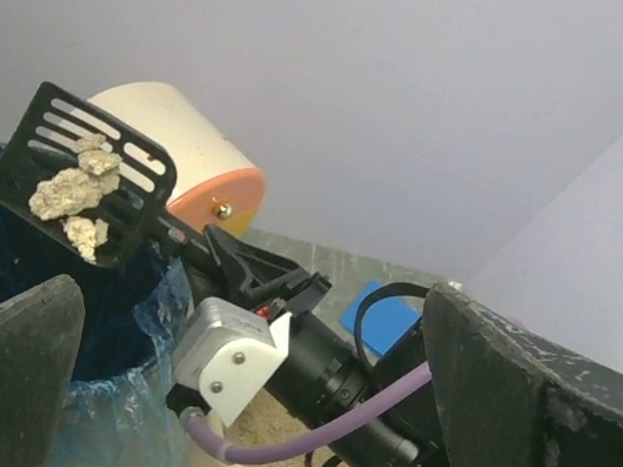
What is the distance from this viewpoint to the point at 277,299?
0.349 m

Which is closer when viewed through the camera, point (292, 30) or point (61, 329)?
point (61, 329)

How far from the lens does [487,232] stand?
3.865 ft

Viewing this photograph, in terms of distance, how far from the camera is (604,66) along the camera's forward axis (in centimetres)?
94.0

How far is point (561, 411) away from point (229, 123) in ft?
2.698

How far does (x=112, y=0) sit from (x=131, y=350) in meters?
0.457

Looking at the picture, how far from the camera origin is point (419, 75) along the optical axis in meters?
0.879

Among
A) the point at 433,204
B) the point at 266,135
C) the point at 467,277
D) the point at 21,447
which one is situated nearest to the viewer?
the point at 21,447

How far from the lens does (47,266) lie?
1.771 ft

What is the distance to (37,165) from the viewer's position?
1.346 ft

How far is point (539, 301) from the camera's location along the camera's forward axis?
3.681 ft

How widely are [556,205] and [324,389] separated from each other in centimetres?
91.0

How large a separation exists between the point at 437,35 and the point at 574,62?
0.791 ft

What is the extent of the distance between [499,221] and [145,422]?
91.5 cm

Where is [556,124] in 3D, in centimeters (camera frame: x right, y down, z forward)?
(40.6, -18.2, 100.9)

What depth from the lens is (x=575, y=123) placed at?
3.328 ft

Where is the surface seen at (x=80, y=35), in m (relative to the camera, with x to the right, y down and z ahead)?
(-0.289, -0.248, 0.720)

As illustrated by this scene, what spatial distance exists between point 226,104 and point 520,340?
0.779 meters

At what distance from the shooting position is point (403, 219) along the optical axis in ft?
3.611

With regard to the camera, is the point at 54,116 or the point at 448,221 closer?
the point at 54,116

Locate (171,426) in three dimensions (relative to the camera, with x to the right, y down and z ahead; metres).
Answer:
(-0.096, 0.131, 0.402)

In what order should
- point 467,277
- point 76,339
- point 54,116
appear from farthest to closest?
1. point 467,277
2. point 54,116
3. point 76,339

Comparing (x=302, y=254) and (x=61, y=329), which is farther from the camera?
(x=302, y=254)
